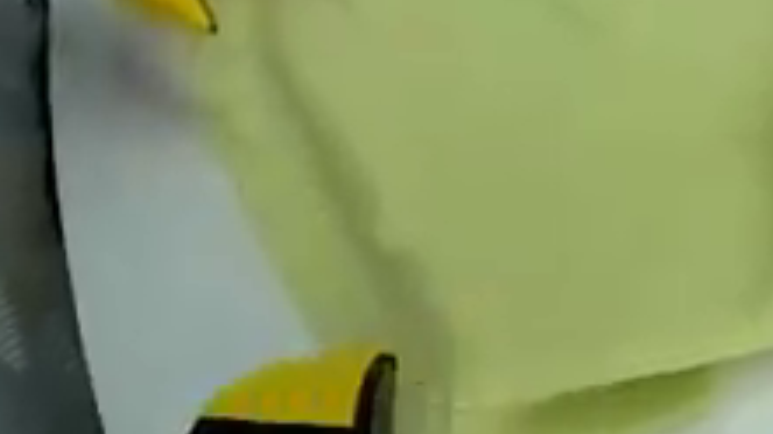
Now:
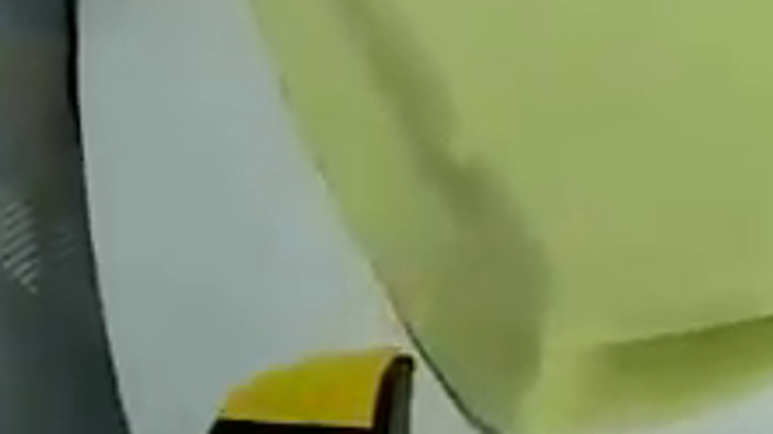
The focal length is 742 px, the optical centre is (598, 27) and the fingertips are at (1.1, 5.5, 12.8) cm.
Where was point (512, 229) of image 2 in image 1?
[433, 304]
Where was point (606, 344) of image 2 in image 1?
[517, 403]
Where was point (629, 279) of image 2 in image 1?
[534, 346]
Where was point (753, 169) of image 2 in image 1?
[639, 246]
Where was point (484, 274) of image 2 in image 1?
[410, 345]
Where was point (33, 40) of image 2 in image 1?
[5, 138]
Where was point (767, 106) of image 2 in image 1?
[654, 188]
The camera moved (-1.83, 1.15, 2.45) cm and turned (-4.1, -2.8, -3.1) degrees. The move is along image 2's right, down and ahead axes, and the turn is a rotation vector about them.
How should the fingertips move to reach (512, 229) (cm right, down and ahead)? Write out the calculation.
Match in image 1: (433, 304)
Lens distortion: too large to triangulate
Depth by eye ~ 15.9 cm
Right of the camera ~ -1.9 cm
Down from the camera ~ 4.5 cm
From the fingertips = (right, down, depth) - fingertips = (-1.9, 4.5, 15.9) - (1.1, 5.5, 12.8) = (-3.0, -1.0, 3.1) cm
Between the fingers? no
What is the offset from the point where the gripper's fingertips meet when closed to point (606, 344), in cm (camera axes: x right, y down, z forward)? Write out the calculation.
Match in image 1: (517, 403)
Lens distortion: too large to triangulate
Depth by eye ~ 13.6 cm
Right of the camera ~ 0.2 cm
Down from the camera ~ 6.2 cm
From the fingertips = (right, down, depth) - fingertips = (0.2, 6.2, 13.6) - (1.1, 5.5, 12.8) = (-0.9, 0.7, 0.8) cm
Between the fingers? maybe
